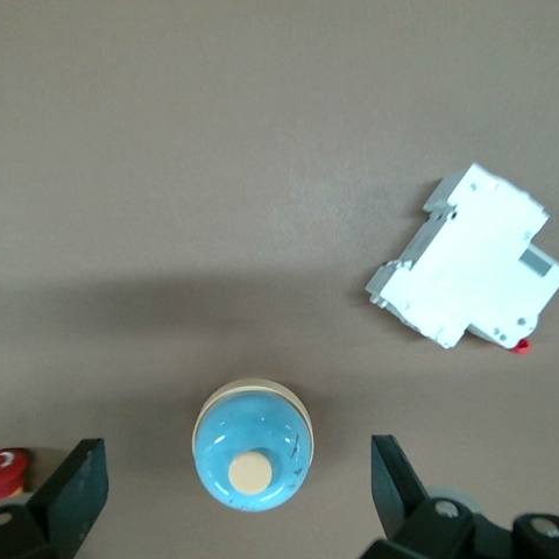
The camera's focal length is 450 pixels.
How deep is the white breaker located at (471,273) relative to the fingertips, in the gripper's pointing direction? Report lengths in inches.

Still 1.8 in.

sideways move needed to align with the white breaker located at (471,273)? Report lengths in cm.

About 10.4 cm to the right.

